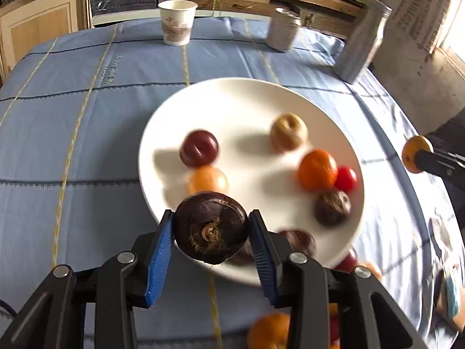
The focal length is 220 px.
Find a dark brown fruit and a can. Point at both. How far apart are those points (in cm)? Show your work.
Dark brown fruit: at (211, 224), depth: about 10.8 cm
Can: at (285, 22), depth: about 37.2 cm
Offset in the image plane: about 35.2 cm
Depth offset = 37.2 - 10.8 = 26.4 cm
Total distance = sqrt(offset in the image plane^2 + depth offset^2) = sqrt(35.2^2 + 26.4^2) = 44.0 cm
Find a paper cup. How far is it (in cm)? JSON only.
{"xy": [177, 14], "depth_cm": 33.1}
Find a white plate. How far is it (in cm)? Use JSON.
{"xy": [239, 110], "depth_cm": 28.9}
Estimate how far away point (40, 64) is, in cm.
32.8
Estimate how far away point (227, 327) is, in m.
0.159
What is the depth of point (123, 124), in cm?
26.7
